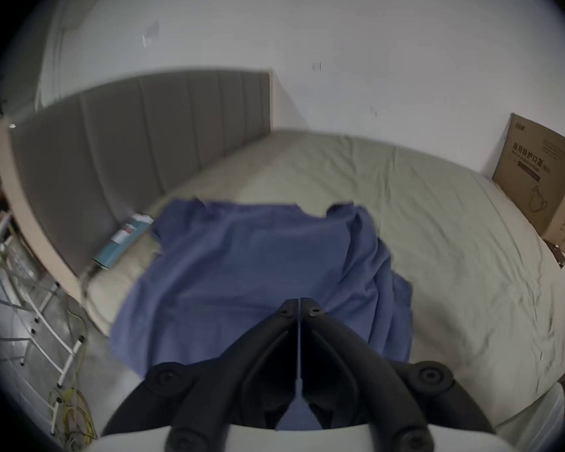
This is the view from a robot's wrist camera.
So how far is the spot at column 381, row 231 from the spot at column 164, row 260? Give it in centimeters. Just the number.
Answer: 38.5
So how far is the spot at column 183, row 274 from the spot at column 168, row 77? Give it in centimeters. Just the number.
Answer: 48.1
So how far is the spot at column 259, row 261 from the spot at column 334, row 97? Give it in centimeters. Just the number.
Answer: 98.9
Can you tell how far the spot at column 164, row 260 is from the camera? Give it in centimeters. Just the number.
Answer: 25.9
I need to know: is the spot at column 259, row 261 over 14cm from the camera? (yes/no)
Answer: yes
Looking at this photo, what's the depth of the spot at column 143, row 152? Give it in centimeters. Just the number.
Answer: 35.7
